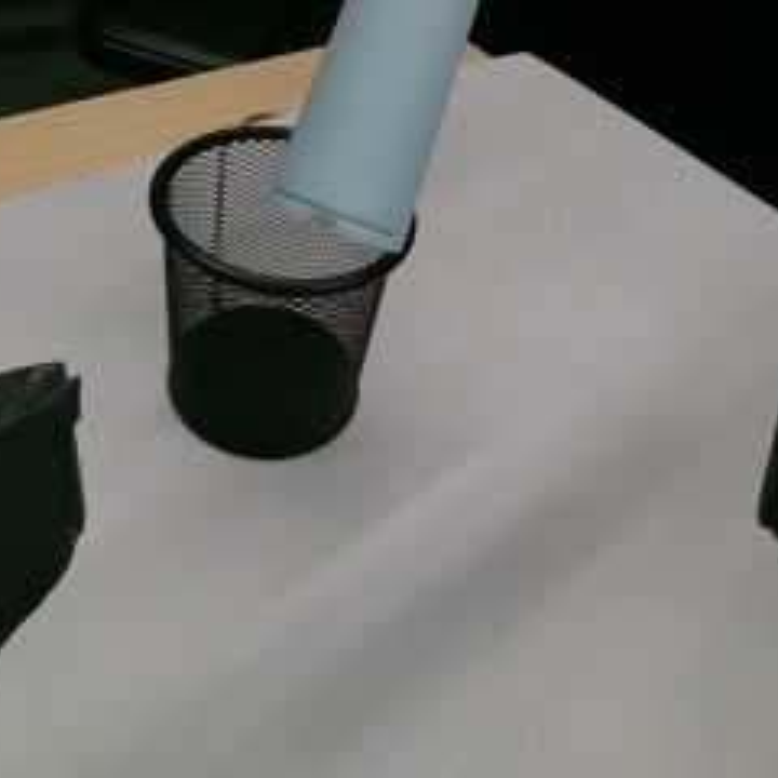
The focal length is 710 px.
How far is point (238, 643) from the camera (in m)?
0.242
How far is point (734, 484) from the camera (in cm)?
33.1
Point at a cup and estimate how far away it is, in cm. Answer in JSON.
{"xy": [273, 283], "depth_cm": 21.6}
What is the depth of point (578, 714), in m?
0.249
